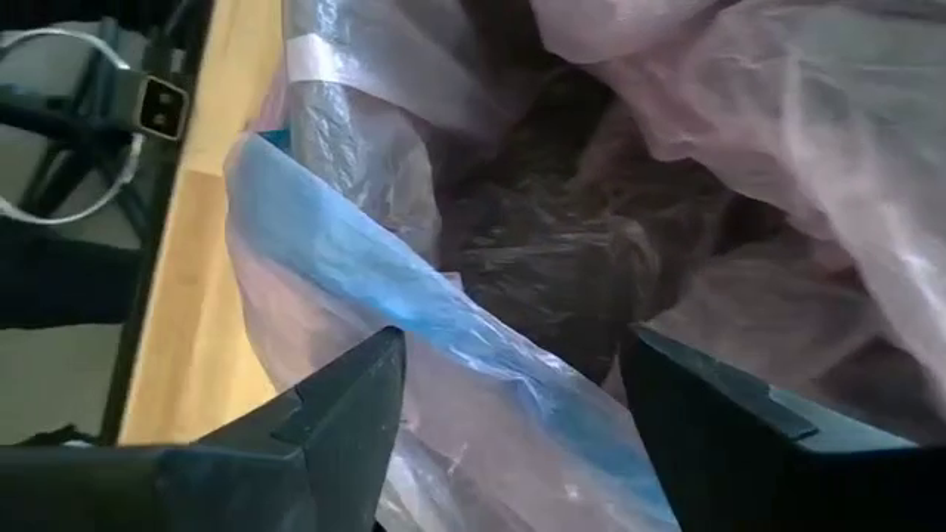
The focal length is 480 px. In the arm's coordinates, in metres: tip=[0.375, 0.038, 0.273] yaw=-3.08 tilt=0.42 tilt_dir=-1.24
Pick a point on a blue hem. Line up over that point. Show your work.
Blue hem: at (430, 333)
Where the gripper would land: (519, 348)
Error right in the picture ≈ -0.020 m
Error up in the picture ≈ 0.004 m
Picture right, in the arm's axes = (cos(yaw), sin(yaw)) = (cos(-3.08), sin(-3.08)) = (-0.998, -0.062)
Picture up, in the arm's axes = (-sin(yaw), cos(yaw)) = (0.062, -0.998)
Move = error right × picture right + error up × picture up = -0.020 × (-0.998, -0.062) + 0.004 × (0.062, -0.998) = (0.020, -0.003) m
Target = tip + move = (0.375, 0.038) + (0.020, -0.003) = (0.395, 0.035) m
Length of the move = √(0.020² + (-0.003)²) = 0.02022 m
Lined up to begin with (within 0.02 m)? 0.02022 ≥ 0.02, so no
